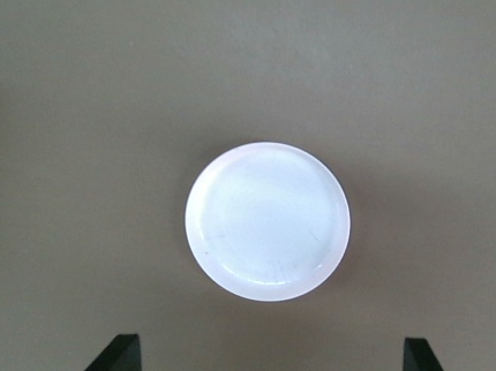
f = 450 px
Query: Forward distance along the tool axis, fingertips to the pink plate @ 268,220 (cm)? Return JSON.
Result: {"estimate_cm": 34.7}
Query: How far is the pink plate @ 268,220 laterally from where the fingertips are (cm)? Return JSON. Count right as positive.
Result: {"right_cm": -2.9}
